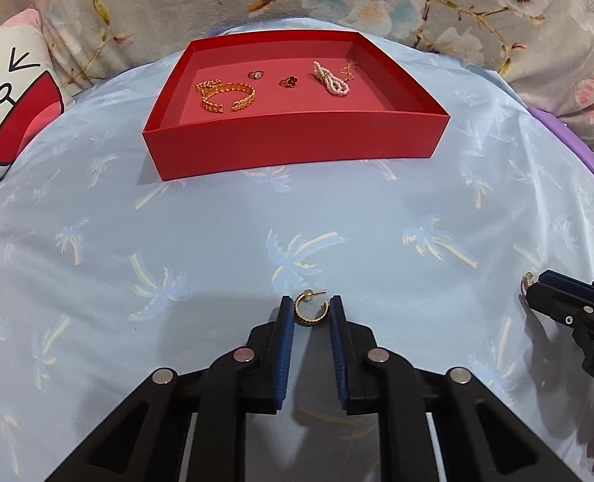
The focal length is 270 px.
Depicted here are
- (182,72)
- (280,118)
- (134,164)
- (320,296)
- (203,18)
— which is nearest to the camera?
(320,296)

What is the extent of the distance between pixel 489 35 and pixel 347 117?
19.75 inches

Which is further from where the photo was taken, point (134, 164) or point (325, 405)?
point (134, 164)

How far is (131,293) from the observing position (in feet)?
0.43

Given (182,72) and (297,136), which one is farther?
(182,72)

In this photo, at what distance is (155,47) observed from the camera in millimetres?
344

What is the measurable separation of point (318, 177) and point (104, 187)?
7.38 inches

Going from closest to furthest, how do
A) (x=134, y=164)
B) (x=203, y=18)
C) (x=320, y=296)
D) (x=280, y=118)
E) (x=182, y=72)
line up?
(x=320, y=296) → (x=280, y=118) → (x=134, y=164) → (x=182, y=72) → (x=203, y=18)

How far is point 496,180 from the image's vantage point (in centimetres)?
20.8

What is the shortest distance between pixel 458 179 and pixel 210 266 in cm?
21.1

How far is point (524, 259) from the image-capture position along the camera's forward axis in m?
0.15

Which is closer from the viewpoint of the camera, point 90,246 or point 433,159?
point 90,246

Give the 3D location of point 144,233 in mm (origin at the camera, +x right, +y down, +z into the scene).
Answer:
(-102, -4, 160)

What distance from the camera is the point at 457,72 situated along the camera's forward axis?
1.083 feet

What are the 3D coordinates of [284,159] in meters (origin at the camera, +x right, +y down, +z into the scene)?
(-0.010, -0.062, 0.199)

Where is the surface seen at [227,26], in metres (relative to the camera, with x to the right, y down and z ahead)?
(-0.127, -0.369, 0.345)

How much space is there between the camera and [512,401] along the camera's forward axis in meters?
0.09

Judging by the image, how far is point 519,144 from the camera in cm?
25.9

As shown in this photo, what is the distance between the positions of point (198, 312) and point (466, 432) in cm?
12.4

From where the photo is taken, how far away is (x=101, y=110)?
27.5cm

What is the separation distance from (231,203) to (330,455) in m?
0.16

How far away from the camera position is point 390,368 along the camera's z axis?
0.07 meters

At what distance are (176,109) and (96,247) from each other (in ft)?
0.52
